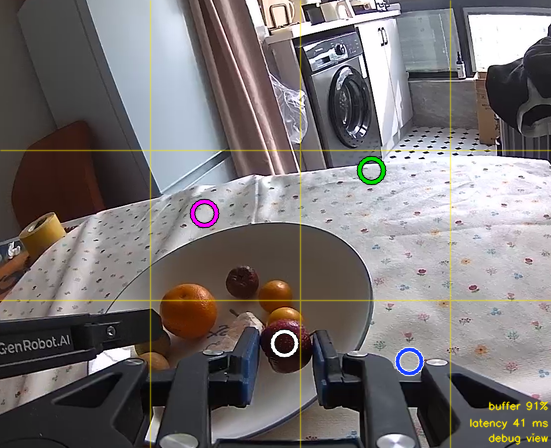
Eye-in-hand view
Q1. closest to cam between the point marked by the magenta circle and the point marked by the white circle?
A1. point marked by the white circle

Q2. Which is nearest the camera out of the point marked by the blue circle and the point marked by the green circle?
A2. point marked by the blue circle

